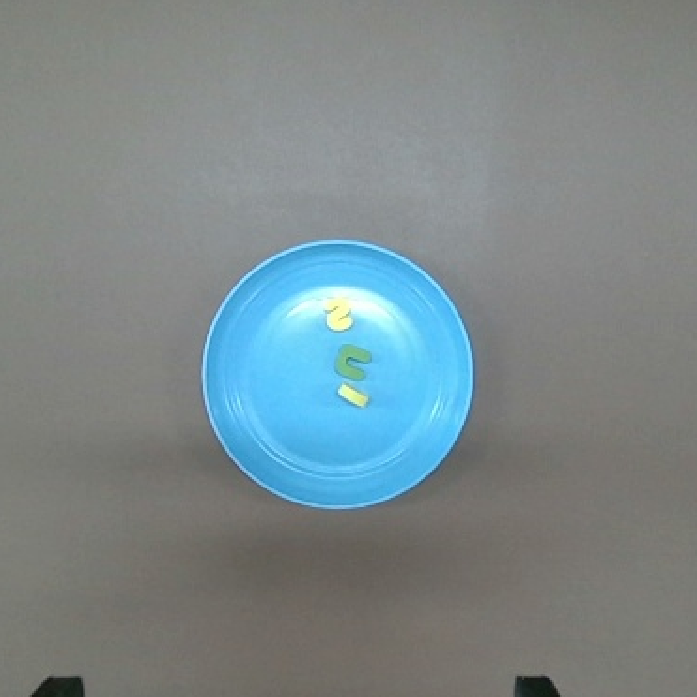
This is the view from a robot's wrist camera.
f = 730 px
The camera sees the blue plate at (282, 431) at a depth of 0.553 m.
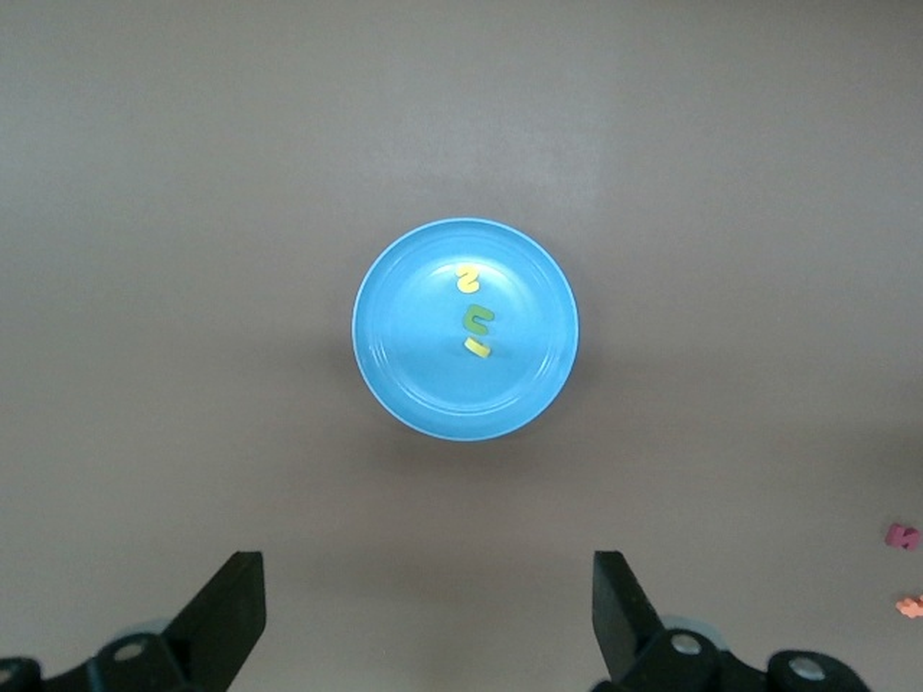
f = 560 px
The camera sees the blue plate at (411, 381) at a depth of 0.511 m.
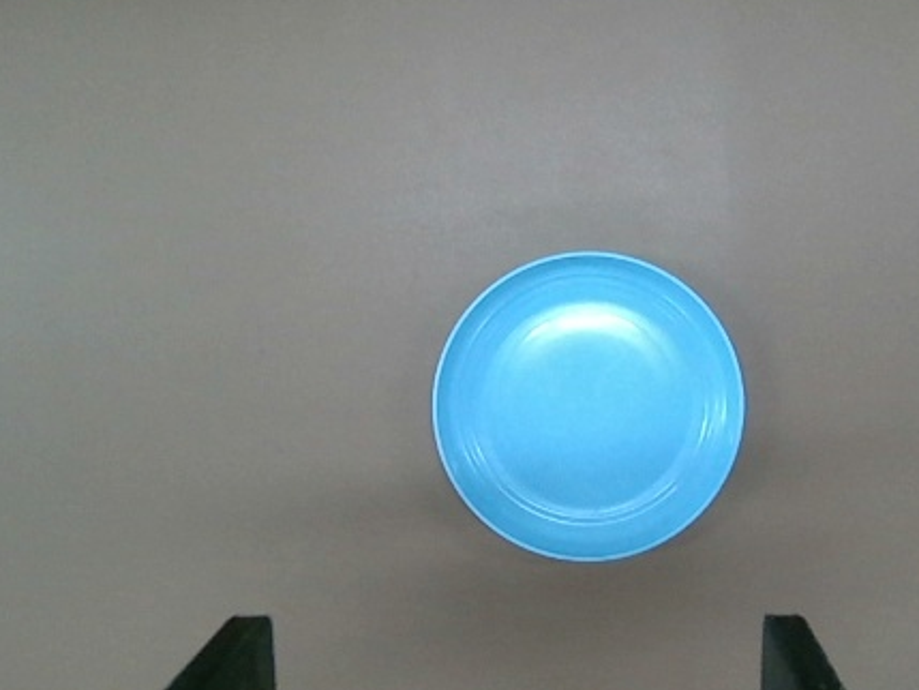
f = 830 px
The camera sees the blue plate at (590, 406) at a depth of 0.542 m.
